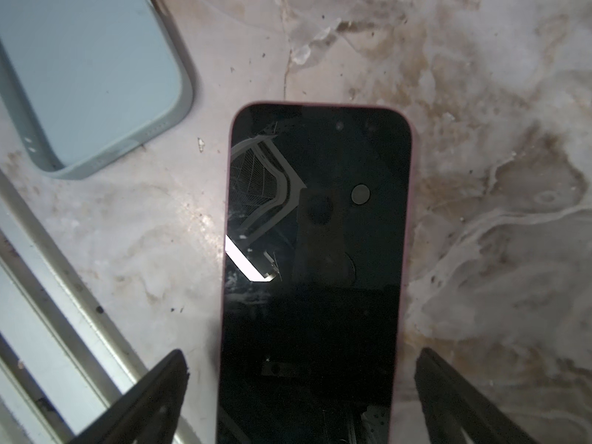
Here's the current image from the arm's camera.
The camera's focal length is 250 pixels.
does the surface at column 54, row 319 sit further than 200 millimeters away from the lens
True or false?
=> false
does the surface at column 278, row 353 sit further than 78 millimeters away from the lens
True or false?
=> true
does the surface at column 99, row 320 sit further than 300 millimeters away from the lens
True or false?
=> false
does the surface at column 262, row 217 sit further than 150 millimeters away from the lens
True or false?
=> false
does the surface at column 264, row 18 sit further than 60 millimeters away from the lens
True or false?
=> true
does the surface at column 342, row 225 sit further than 50 millimeters away from the lens
True or false?
=> true
